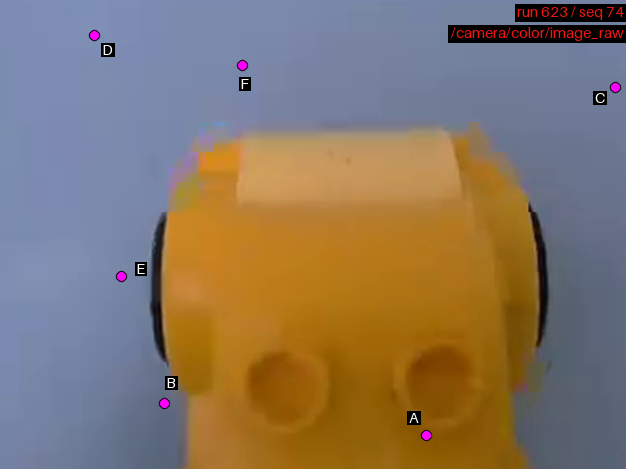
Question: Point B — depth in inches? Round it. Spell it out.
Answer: six inches

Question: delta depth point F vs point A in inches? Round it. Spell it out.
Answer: three inches

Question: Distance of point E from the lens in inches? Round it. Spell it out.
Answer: six inches

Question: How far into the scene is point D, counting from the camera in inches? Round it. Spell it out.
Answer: six inches

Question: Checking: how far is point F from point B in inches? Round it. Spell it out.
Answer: three inches

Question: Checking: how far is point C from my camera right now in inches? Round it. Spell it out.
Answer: six inches

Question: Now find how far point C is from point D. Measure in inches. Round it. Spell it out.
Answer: four inches

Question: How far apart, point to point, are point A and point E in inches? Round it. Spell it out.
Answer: three inches

